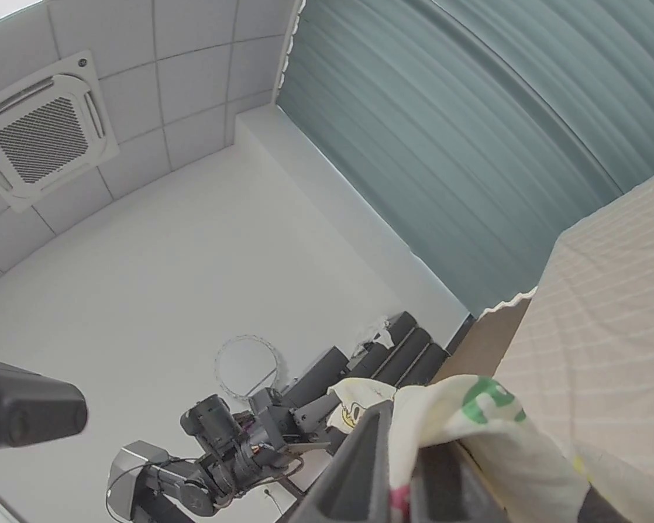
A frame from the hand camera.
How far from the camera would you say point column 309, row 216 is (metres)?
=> ~2.734 metres
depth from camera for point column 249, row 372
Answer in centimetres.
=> ~230.5 centimetres
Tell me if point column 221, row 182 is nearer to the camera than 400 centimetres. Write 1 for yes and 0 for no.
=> 1
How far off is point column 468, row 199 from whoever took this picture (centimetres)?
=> ~194.0 centimetres
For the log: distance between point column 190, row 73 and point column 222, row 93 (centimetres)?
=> ~43.4 centimetres
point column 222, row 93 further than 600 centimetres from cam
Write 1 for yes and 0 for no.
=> 0
